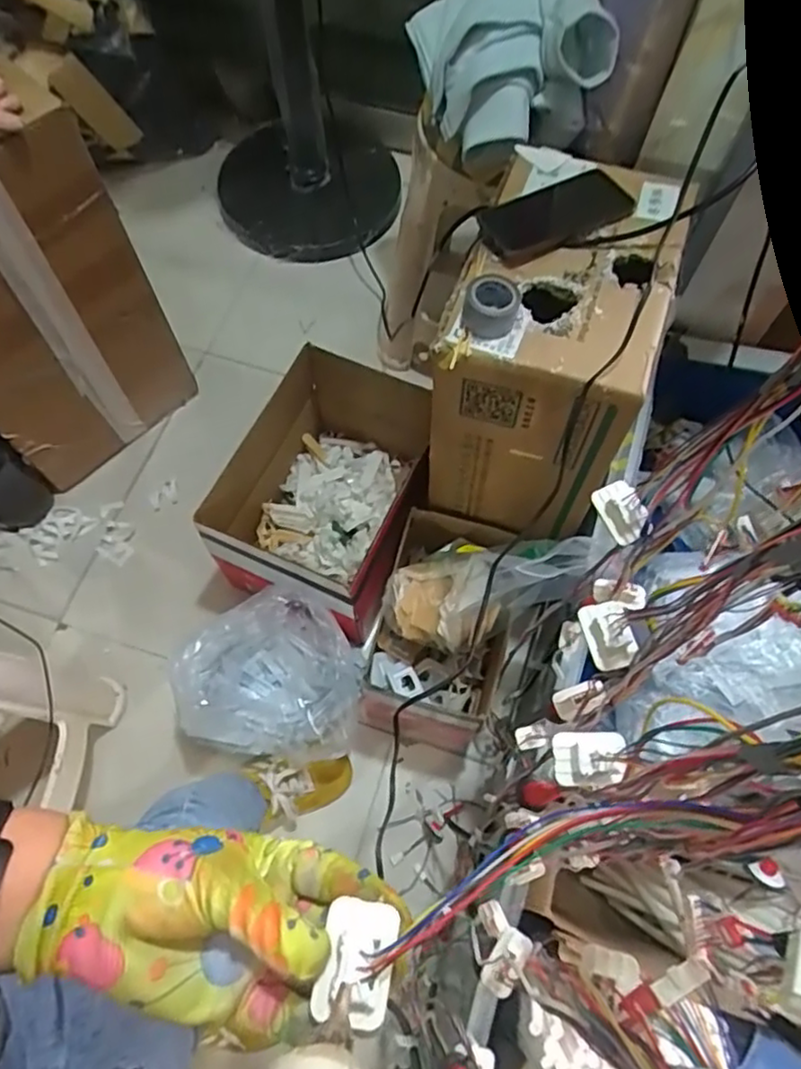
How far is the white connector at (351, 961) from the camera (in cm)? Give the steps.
Endpoints: (376, 902), (352, 1031)
True size: about 5.0 cm
Size in pixels = sqrt((376 - 352)^2 + (1031 - 902)^2) = 131 px
Focal length: about 660 px
Distance from the camera = focal length * true size / size in pixels = 660 * 5.0 / 131 = 25.2 cm
